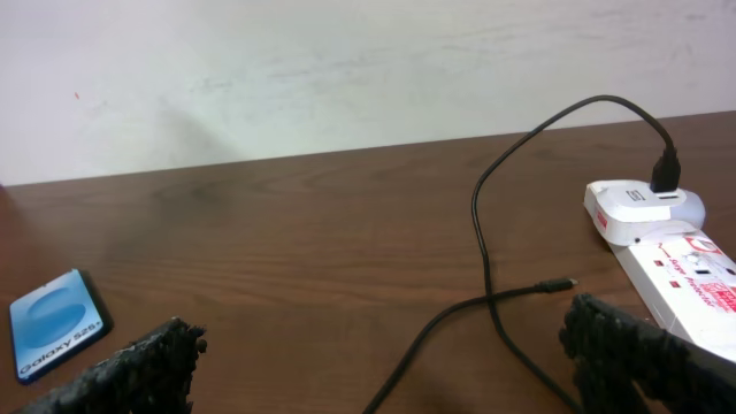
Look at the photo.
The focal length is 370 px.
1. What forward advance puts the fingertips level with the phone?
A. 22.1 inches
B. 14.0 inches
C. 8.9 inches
C
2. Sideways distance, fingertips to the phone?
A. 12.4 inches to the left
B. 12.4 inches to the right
A
